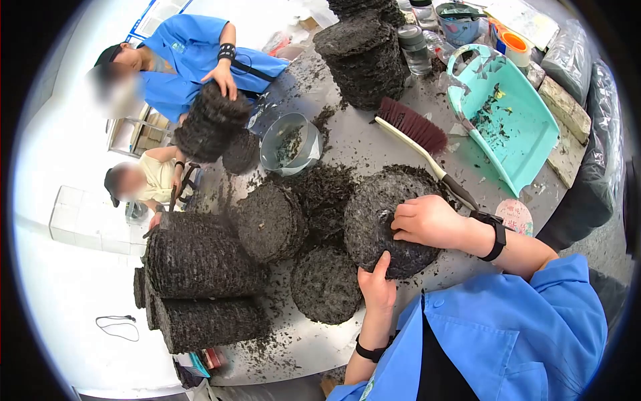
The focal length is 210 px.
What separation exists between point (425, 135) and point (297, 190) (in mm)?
398

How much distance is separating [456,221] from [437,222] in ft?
0.111

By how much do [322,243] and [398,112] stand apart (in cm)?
40.8

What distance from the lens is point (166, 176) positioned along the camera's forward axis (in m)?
0.984

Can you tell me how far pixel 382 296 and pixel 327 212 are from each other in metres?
0.297

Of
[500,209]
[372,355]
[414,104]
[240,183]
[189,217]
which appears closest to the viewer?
[372,355]

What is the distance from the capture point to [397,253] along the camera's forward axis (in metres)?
0.346

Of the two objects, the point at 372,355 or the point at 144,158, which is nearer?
the point at 372,355

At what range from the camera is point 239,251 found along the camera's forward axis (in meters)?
0.601

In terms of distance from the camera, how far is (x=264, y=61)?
784 millimetres

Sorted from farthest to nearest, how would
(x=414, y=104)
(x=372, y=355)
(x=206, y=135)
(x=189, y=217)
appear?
(x=189, y=217), (x=206, y=135), (x=414, y=104), (x=372, y=355)

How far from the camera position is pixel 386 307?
32.0 cm

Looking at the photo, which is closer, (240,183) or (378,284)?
(378,284)

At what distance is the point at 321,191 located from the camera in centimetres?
56.1

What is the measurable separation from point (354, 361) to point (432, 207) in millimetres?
326

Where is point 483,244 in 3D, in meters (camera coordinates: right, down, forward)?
(0.243, 0.058, 0.250)

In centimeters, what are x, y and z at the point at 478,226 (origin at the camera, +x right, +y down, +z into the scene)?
(23.6, 3.0, 25.8)

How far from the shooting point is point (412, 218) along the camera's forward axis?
0.287 metres

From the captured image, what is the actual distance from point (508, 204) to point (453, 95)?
10.75 inches

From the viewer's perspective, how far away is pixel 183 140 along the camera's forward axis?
57.0cm

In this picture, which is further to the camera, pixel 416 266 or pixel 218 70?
pixel 218 70

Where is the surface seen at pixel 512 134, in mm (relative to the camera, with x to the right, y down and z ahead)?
(460, -181, 331)

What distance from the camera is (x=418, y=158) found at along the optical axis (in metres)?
0.472
